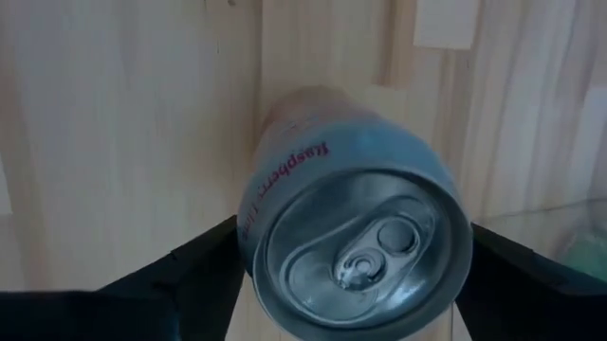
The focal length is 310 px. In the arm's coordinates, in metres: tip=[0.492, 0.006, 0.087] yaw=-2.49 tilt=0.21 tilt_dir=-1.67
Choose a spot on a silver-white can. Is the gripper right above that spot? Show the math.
Silver-white can: at (356, 248)
Where the gripper would land: (336, 225)
Error right in the image ≈ -0.002 m
Error up in the image ≈ 0.005 m (measured parallel to the ground, though from here the point appears below the landing spot)
Image right, in the arm's axes = (cos(yaw), sin(yaw)) = (cos(-2.49), sin(-2.49)) = (-0.795, -0.606)
Image up, in the arm's axes = (-sin(yaw), cos(yaw)) = (0.606, -0.795)
Move = error right × image right + error up × image up = -0.002 × (-0.795, -0.606) + 0.005 × (0.606, -0.795) = (0.005, -0.003) m
New position = tip + move = (0.492, 0.006) + (0.005, -0.003) = (0.497, 0.003) m
Length of the move = √(0.005² + (-0.003)²) = 0.006 m
Lined up (within 0.02 m)? 0.006 < 0.02, so yes
